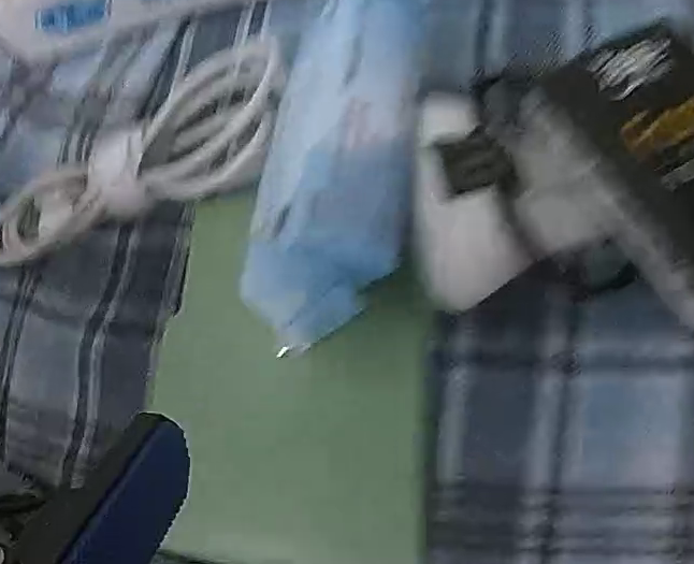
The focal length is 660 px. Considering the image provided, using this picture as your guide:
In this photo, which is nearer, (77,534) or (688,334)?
(77,534)

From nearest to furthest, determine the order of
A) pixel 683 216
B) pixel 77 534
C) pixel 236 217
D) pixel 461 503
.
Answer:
pixel 77 534 < pixel 683 216 < pixel 461 503 < pixel 236 217

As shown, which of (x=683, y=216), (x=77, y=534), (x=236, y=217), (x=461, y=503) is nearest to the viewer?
(x=77, y=534)

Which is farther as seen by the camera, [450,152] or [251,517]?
[251,517]

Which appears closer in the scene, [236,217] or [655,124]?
[655,124]

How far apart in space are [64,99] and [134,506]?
172 millimetres

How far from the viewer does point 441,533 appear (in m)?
0.143

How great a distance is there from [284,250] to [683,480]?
0.100 m

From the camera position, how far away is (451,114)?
5.44 inches

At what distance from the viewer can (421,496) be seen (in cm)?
14.7

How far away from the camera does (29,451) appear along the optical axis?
0.592 ft

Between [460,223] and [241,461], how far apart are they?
83 millimetres

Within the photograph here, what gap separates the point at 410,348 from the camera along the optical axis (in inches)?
6.16

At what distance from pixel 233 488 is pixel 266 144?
0.285ft

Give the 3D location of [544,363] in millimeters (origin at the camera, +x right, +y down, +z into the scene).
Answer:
(45, 19, 146)

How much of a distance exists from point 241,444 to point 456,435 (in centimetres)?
5.4

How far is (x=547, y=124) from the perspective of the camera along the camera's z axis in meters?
0.135

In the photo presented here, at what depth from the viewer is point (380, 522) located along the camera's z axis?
148 millimetres

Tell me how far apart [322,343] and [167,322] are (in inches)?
1.84

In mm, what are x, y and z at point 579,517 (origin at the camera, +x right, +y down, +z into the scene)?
(50, 54, 135)

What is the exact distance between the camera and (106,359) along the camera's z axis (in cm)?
18.2

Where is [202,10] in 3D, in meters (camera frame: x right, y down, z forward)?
(-0.052, -0.091, 0.209)

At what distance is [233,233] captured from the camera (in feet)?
0.588
